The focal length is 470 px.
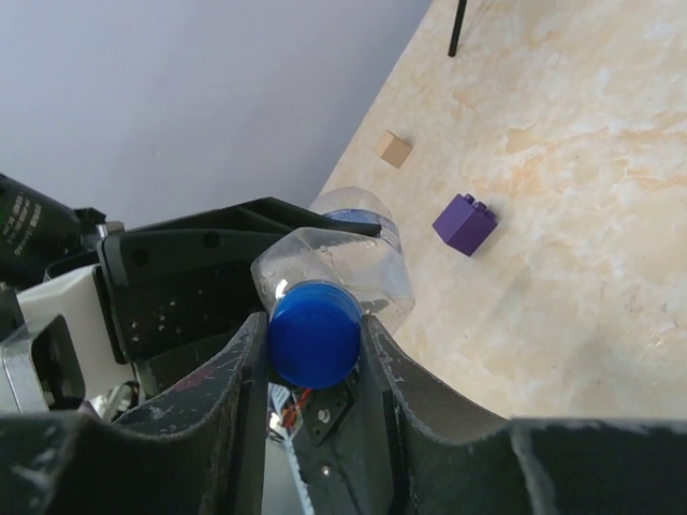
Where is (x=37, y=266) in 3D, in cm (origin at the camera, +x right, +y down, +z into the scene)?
(-16.2, 0.5, 23.9)

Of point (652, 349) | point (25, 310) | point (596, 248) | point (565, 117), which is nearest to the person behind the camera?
point (25, 310)

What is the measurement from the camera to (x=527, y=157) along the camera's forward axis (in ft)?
1.336

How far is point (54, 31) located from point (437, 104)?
491 mm

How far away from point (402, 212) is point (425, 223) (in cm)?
4.8

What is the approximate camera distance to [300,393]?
538 mm

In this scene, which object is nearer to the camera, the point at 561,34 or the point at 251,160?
the point at 561,34

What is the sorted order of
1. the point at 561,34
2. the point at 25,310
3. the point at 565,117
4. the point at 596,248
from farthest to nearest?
the point at 561,34 > the point at 565,117 > the point at 596,248 > the point at 25,310

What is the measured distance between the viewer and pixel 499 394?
343 millimetres

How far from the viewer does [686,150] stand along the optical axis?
300 millimetres

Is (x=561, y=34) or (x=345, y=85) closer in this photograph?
(x=561, y=34)

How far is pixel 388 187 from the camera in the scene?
1.891 feet

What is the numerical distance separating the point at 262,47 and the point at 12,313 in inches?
23.32

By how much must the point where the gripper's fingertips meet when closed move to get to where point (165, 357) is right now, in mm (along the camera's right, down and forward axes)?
(-73, 24, 59)

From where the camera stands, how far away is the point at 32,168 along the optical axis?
0.631 metres

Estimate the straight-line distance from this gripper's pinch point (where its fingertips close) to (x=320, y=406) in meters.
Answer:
0.378

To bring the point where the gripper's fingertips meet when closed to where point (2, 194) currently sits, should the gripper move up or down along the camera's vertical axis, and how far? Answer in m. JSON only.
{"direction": "up", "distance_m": 0.053}

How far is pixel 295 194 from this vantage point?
2.563ft

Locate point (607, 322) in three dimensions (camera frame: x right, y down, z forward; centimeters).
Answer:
(16.8, 4.2, 29.9)

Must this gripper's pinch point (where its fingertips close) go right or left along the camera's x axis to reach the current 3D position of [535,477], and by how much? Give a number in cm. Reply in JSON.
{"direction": "right", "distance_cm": 2.1}

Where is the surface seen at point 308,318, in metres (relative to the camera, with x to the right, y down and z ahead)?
(-0.010, 0.018, 0.135)

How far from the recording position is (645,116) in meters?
0.331

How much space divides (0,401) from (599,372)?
0.312m

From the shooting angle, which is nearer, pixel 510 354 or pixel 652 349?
pixel 652 349

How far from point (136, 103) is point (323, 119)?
0.911ft

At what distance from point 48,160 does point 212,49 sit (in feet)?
0.906

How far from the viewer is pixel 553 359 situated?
0.319 meters
